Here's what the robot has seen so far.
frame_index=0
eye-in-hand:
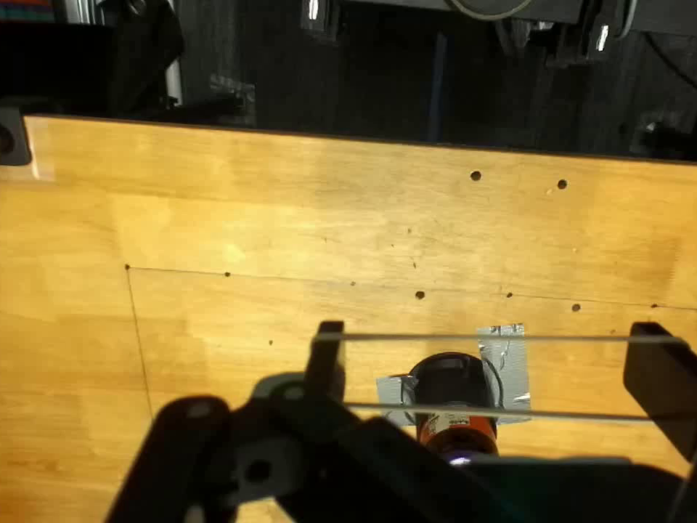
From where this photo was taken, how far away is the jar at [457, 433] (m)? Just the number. 0.472
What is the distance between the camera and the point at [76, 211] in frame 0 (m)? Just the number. 0.544
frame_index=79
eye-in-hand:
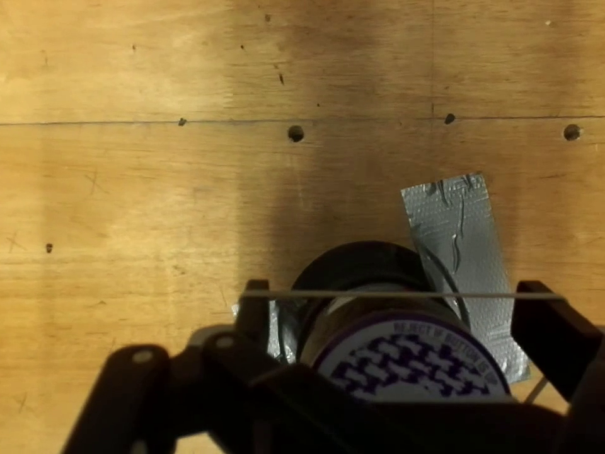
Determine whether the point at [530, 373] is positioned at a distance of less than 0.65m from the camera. Yep
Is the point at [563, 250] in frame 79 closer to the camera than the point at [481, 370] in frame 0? Yep
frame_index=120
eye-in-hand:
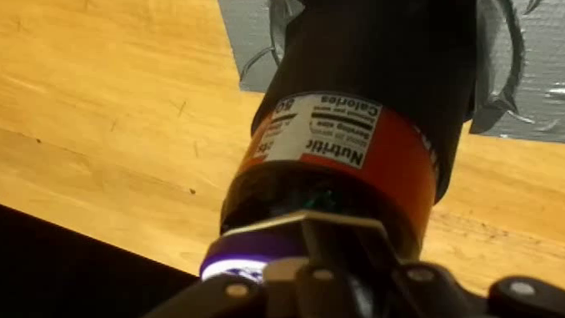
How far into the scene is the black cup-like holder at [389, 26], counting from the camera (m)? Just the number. 0.238
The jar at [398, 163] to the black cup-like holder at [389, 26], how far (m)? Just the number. 0.061
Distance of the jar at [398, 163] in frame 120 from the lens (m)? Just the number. 0.206
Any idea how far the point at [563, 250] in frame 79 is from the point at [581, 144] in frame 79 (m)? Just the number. 0.061
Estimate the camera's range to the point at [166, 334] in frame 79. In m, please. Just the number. 0.286
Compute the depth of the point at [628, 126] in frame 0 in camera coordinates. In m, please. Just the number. 1.252
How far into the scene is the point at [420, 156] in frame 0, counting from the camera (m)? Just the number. 0.486
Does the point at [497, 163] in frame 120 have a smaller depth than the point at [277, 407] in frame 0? Nope
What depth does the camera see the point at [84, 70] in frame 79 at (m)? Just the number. 0.281
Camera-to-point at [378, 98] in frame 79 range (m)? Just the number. 0.269
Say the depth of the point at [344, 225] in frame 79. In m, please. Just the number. 0.275
